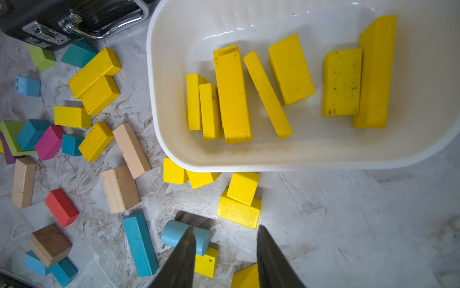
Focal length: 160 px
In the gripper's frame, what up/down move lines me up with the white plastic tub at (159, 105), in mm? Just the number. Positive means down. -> -47
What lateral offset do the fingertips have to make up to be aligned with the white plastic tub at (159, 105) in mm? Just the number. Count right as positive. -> -70
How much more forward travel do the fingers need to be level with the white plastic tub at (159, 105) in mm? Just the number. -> 100
